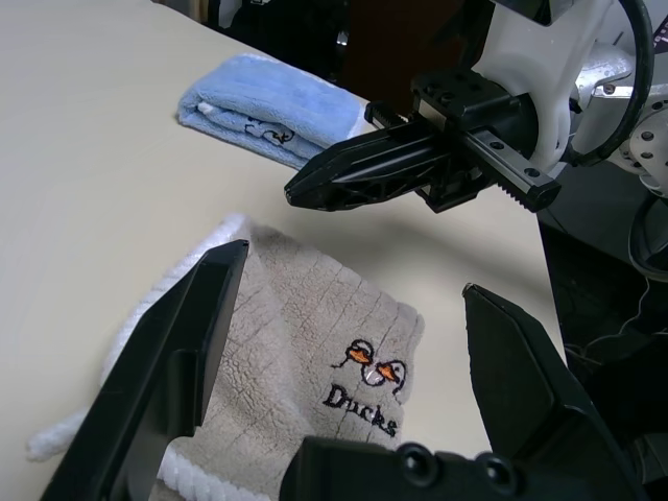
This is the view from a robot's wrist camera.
What margin of depth does point (285, 102) have over point (36, 409)? Reply in plain English.
Looks like 173 millimeters.
From the camera's point of view, which is nearer: point (533, 391) or point (58, 262)? Reply in plain English.
Point (533, 391), it seems.
Point (201, 280) is how far from the camera? Reply in plain English.
98 millimeters or so.
